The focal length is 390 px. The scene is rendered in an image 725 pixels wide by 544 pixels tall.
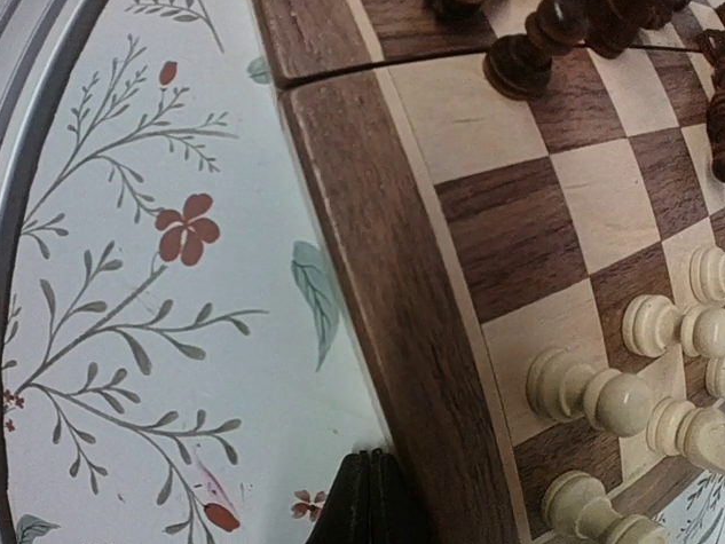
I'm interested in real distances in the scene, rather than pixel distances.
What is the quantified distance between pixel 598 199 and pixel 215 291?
0.362 ft

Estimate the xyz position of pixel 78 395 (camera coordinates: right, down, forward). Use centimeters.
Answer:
(-8.0, 3.5, 8.6)

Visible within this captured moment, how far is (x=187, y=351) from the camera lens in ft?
0.301

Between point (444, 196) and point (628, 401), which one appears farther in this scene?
point (444, 196)

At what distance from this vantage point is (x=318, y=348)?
0.097 metres

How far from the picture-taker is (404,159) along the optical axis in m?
0.088

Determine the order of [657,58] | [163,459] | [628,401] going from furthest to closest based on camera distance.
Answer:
1. [657,58]
2. [163,459]
3. [628,401]

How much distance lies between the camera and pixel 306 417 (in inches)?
3.74

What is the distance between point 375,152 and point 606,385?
0.075 metres

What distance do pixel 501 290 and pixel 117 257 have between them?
0.328 feet

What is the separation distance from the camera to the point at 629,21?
9.1 cm

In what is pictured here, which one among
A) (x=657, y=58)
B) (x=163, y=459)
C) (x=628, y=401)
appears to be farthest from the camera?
(x=657, y=58)

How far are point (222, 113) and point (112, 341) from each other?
6.9 centimetres

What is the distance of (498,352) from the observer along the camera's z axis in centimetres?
9.0

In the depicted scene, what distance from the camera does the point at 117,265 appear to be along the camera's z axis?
3.56 inches

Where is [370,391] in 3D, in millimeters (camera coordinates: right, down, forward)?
(2, 30, 97)

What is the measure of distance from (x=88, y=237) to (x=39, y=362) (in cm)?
4.1

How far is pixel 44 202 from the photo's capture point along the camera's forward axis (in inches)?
3.45

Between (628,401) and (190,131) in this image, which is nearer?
(628,401)

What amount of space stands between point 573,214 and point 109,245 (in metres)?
0.128

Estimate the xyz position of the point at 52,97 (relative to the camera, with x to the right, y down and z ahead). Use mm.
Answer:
(-100, -56, 89)

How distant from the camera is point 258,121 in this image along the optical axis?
98mm

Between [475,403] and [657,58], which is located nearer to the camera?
[475,403]
